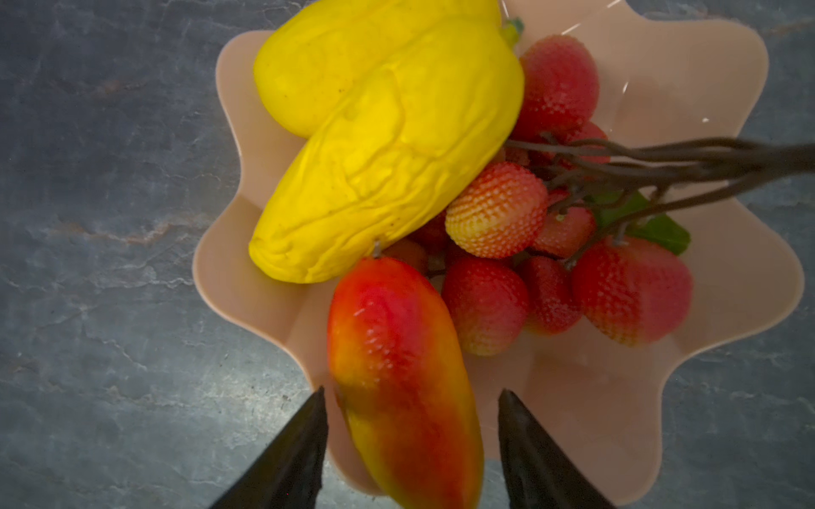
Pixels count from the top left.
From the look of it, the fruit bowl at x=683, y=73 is 14 cm from the camera.
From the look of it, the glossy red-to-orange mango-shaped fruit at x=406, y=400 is 8 cm from the camera.
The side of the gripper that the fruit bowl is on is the right.
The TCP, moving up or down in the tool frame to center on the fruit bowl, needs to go 10 cm up.
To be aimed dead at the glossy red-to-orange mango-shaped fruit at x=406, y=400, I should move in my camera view up.
